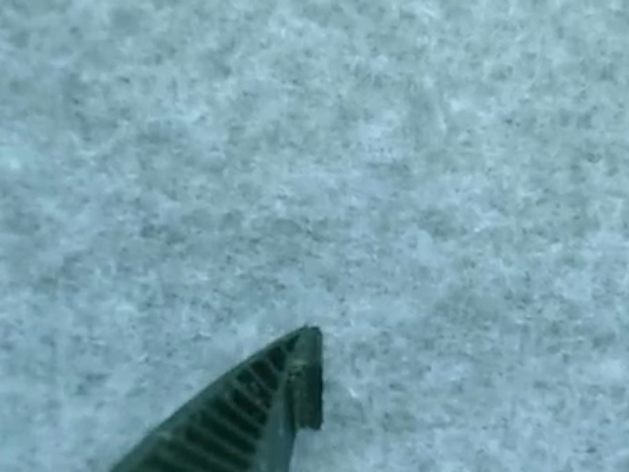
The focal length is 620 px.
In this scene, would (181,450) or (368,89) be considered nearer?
(181,450)

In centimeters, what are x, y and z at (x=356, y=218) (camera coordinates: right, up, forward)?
(0.8, 0.3, 12.3)

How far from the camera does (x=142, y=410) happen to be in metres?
0.120

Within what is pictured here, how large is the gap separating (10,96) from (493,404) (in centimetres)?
10.9

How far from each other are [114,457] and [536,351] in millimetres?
83

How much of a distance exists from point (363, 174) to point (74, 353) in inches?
2.48

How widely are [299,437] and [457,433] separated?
0.102ft

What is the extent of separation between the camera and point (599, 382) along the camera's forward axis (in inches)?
4.90

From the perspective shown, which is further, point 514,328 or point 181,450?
point 514,328

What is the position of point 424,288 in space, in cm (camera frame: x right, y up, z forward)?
(2.2, -1.0, 12.3)

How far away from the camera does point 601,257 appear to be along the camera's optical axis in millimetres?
126

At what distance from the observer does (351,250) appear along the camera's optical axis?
12.3 centimetres

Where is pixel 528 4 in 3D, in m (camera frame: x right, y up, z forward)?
(0.044, 0.048, 0.126)

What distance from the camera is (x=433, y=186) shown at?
124 millimetres

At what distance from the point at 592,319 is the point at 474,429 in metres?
0.033

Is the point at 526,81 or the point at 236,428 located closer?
the point at 236,428

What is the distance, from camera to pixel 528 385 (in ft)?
0.407

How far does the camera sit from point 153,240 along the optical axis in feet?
0.396

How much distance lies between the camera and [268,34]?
12.3cm

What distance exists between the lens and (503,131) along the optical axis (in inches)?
4.93
